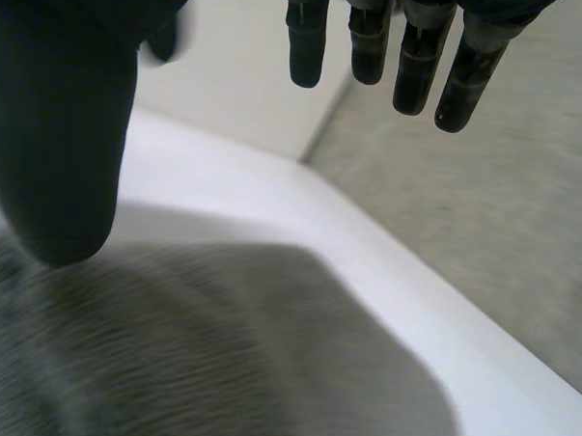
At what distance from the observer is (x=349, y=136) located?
2.754ft

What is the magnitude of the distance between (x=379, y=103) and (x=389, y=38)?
0.140 meters

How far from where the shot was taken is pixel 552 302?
0.542 m

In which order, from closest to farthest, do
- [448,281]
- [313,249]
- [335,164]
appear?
[313,249]
[448,281]
[335,164]

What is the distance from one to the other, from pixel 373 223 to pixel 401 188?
86 millimetres

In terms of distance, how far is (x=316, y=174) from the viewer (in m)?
0.888

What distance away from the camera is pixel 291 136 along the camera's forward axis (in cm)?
85.2

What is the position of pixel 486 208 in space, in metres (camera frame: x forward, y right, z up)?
(0.621, 0.323, 0.015)

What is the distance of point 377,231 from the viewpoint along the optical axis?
2.355 ft

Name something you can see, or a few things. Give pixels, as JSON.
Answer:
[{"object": "towel", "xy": [73, 382]}]

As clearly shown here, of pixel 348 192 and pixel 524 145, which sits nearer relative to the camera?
pixel 524 145

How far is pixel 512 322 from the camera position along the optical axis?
57.4 centimetres

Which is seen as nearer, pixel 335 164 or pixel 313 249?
pixel 313 249

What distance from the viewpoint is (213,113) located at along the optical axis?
71.0 cm

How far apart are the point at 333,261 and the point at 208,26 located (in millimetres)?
433

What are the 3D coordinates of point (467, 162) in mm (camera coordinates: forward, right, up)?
(653, 306, 96)

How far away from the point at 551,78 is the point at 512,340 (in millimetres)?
404

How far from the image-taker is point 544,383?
48.4 cm
